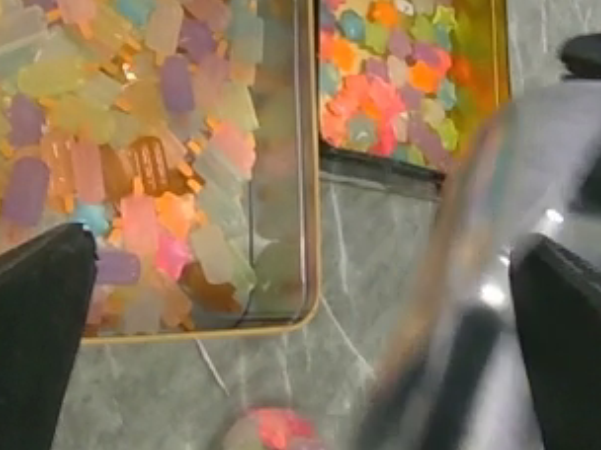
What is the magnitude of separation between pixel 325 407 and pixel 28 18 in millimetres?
250

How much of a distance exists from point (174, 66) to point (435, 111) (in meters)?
0.202

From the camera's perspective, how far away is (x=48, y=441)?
13.3cm

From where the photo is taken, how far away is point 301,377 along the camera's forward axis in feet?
1.382

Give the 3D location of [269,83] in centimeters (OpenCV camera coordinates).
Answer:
(-1.6, -7.2, 39.2)

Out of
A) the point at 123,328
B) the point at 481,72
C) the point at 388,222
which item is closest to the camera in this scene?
the point at 123,328

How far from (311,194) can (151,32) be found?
0.107 meters

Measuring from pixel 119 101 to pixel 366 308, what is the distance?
0.635ft

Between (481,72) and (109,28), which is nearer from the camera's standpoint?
(109,28)

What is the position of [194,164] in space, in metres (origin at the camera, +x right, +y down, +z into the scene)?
(-0.050, -0.029, 0.372)

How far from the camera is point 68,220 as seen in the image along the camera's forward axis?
0.328 m

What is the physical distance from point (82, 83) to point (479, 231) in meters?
0.235

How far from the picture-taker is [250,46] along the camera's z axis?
0.397m

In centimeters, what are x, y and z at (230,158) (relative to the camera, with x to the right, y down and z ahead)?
(-3.5, -3.3, 38.7)

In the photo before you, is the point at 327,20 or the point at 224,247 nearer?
the point at 224,247

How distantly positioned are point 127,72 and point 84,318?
22.4cm

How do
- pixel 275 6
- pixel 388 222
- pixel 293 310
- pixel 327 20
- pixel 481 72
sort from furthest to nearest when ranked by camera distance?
1. pixel 481 72
2. pixel 388 222
3. pixel 327 20
4. pixel 275 6
5. pixel 293 310

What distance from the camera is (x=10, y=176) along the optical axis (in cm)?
31.3

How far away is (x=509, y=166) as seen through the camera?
0.161m

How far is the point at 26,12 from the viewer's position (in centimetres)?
31.8

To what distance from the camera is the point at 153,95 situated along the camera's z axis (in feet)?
1.181

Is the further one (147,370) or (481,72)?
(481,72)

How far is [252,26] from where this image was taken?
1.308ft
